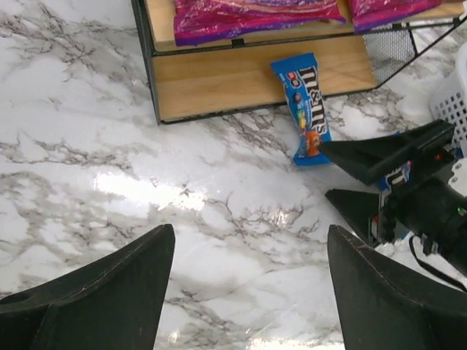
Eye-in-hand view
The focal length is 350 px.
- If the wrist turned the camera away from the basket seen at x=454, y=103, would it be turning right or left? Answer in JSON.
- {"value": "left"}
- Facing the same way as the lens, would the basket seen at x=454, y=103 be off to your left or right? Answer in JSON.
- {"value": "right"}
